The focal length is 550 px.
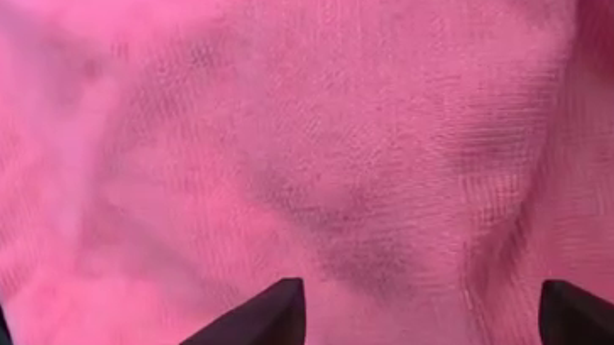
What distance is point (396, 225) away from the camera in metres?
0.140

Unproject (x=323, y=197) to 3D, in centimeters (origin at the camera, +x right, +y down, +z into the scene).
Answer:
(0.5, 0.7, 14.7)

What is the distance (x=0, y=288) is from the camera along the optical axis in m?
0.202

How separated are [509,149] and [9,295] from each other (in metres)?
0.175

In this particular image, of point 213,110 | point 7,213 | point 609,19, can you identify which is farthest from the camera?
point 7,213

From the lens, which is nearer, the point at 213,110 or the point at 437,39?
the point at 437,39

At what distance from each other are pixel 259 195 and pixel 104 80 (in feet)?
0.187

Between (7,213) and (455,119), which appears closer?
(455,119)

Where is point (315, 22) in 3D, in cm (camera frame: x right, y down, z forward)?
(0.3, -3.7, 13.9)

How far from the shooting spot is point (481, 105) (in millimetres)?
125

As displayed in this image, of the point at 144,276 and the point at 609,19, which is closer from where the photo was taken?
the point at 609,19

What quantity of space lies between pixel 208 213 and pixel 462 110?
0.081m

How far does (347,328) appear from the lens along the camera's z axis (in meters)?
0.160

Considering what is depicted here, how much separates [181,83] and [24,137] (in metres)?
0.068

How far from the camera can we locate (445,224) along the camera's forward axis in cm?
13.5

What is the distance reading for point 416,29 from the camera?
13.1 centimetres

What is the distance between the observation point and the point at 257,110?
0.153 m

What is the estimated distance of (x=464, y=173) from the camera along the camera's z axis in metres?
0.131

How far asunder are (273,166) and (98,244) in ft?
0.241

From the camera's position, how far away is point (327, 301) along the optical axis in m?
0.161

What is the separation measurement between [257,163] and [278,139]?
0.010 metres

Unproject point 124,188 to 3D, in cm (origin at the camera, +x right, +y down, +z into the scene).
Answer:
(-5.5, 0.5, 17.5)

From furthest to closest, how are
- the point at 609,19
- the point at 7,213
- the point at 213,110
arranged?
the point at 7,213 → the point at 213,110 → the point at 609,19
